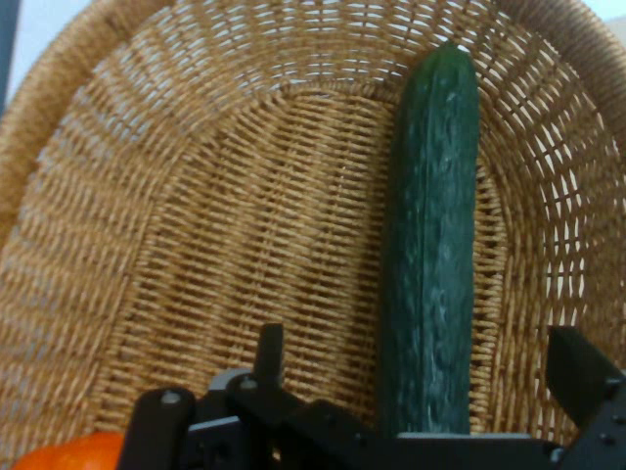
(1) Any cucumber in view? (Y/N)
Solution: Y
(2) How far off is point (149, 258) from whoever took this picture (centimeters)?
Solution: 28.4 cm
